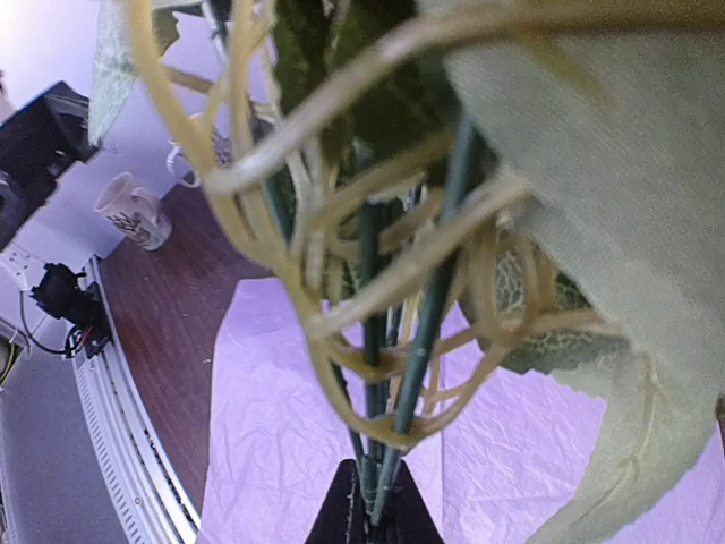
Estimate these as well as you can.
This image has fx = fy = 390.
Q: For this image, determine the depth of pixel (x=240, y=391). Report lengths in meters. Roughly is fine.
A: 0.40m
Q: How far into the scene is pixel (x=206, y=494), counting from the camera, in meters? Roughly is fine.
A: 0.35m
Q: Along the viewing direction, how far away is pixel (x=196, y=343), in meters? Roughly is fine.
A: 0.48m
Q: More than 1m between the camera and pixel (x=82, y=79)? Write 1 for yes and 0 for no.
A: 0
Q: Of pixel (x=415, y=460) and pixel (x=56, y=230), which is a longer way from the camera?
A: pixel (x=56, y=230)
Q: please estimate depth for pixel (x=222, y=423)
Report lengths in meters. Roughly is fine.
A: 0.39m
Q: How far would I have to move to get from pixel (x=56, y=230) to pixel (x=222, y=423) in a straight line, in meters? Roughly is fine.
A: 0.65m
